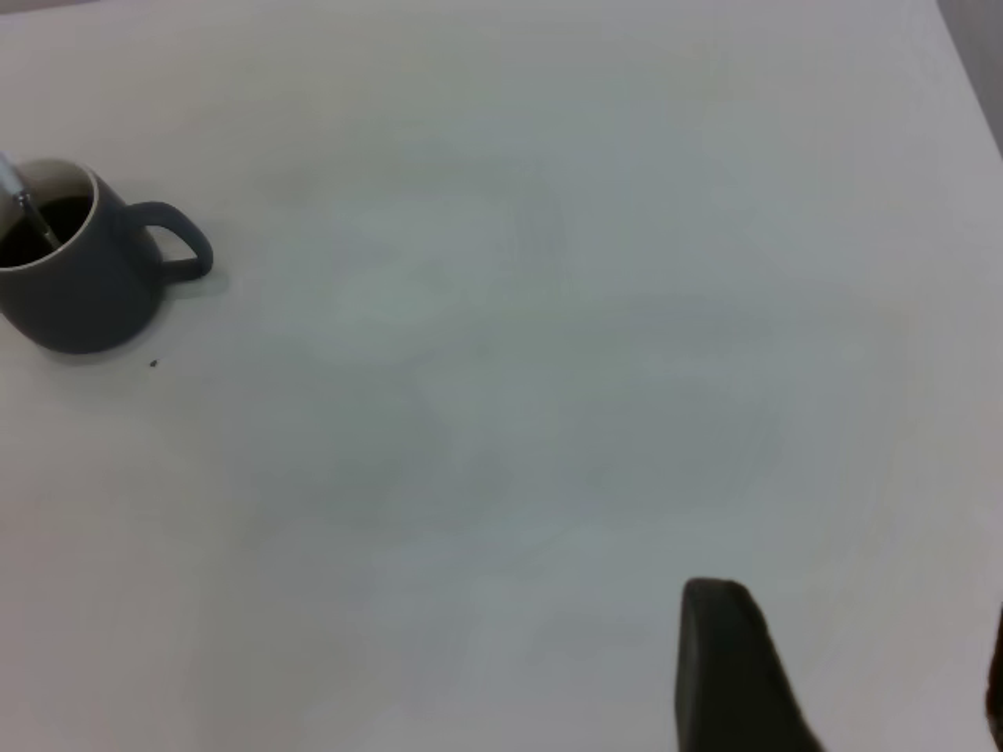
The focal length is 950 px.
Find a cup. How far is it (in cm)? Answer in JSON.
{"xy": [85, 296], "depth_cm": 52.4}
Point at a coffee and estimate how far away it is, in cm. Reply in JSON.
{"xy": [22, 246], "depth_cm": 54.5}
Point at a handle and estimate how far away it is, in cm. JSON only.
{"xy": [151, 212], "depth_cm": 53.9}
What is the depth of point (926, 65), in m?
0.627
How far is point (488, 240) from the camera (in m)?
0.583
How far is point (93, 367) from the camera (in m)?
0.557
